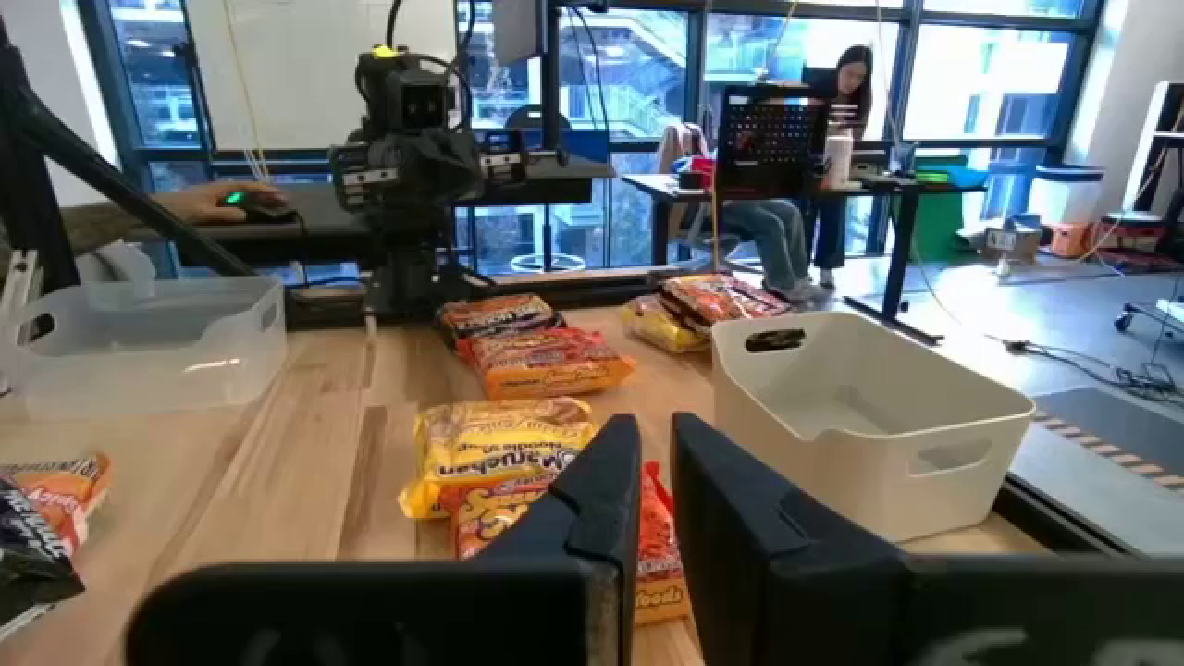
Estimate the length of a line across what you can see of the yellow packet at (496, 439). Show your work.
Actual span: about 12.3 cm
Edge pixels: (420, 469), (585, 405)
Apparent span = sqrt((585 - 420)^2 + (469 - 405)^2) = 177 px
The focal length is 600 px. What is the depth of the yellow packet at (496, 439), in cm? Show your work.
Depth = focal length * actual span / apparent span = 600 * 12.3 / 177 = 41.7 cm
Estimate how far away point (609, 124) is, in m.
3.583
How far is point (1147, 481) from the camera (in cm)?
188.8
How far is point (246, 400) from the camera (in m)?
0.530
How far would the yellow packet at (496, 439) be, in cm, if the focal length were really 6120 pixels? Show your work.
Depth = focal length * actual span / apparent span = 6120 * 12.3 / 177 = 425.3 cm
